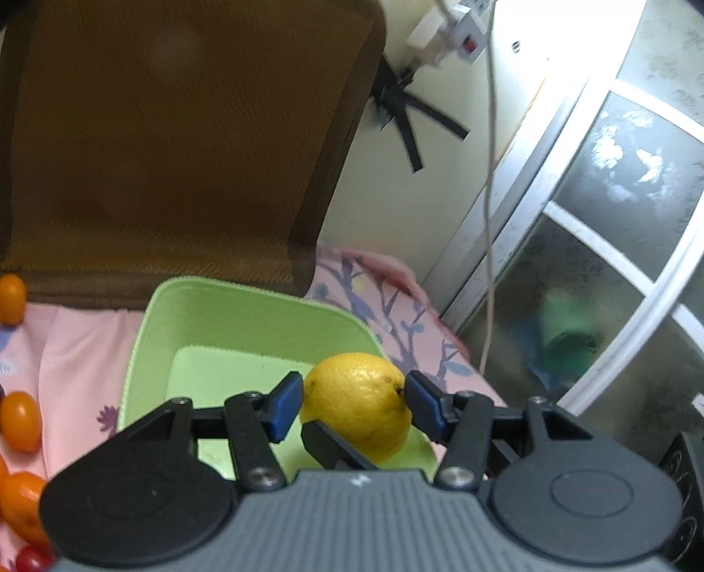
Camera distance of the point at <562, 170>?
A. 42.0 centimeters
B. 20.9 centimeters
A. 42.0 centimeters
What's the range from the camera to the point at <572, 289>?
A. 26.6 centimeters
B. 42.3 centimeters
B. 42.3 centimeters
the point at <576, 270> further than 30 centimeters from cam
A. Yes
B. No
A. Yes
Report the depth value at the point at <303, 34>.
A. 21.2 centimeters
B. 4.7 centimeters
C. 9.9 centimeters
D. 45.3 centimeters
A. 21.2 centimeters
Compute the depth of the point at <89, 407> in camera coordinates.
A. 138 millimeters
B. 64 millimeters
A. 138 millimeters
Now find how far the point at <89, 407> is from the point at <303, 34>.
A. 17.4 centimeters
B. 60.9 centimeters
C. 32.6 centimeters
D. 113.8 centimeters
C. 32.6 centimeters
